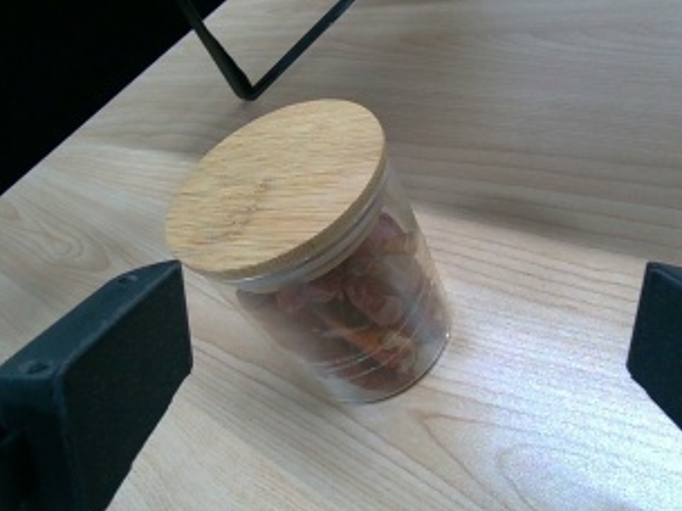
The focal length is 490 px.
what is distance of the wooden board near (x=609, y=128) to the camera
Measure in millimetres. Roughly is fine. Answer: 171 millimetres
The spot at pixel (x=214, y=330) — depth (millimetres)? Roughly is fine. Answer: 188 millimetres
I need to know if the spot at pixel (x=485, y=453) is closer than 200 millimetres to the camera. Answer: yep
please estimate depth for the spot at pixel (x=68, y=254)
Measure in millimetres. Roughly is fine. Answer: 275 millimetres
